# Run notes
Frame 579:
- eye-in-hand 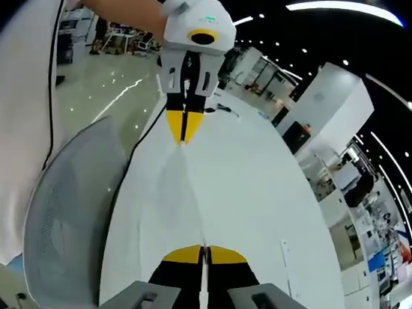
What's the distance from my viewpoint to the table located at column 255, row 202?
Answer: 0.583 m
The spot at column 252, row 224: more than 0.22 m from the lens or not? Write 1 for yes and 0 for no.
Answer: 1
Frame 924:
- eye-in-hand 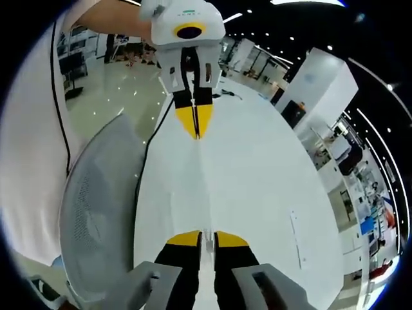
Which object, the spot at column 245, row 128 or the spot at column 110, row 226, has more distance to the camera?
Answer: the spot at column 245, row 128
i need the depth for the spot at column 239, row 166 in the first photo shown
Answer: 0.706 m
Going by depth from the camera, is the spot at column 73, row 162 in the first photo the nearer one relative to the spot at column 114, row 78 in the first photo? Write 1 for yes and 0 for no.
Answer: 1
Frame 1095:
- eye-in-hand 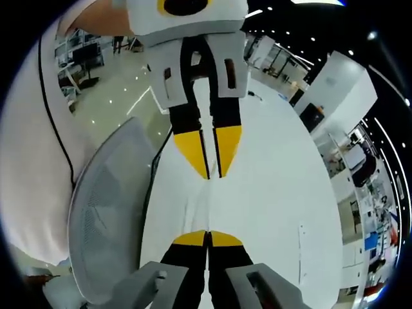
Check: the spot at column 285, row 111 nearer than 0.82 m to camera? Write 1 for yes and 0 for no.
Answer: 0
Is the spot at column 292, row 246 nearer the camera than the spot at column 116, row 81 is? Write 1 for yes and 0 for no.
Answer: 1
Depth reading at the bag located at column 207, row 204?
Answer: 0.386 m
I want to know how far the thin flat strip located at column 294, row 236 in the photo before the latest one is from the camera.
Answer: 0.420 m
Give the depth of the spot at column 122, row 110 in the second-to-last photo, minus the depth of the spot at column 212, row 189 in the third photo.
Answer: 1.584 m
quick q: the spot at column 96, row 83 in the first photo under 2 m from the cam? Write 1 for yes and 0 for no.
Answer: 0
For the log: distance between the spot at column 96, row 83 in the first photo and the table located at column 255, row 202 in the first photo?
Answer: 3.686 m
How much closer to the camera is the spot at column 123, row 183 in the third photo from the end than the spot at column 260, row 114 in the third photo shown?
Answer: 0.421 m
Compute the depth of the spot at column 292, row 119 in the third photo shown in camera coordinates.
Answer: 1.024 m
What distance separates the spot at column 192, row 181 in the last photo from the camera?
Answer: 0.412 m
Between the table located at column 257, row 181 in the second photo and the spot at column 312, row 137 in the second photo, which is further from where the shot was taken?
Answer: the spot at column 312, row 137 in the second photo
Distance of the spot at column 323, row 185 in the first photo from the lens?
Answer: 3.070 m
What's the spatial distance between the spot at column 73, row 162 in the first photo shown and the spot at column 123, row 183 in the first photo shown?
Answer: 0.166 m
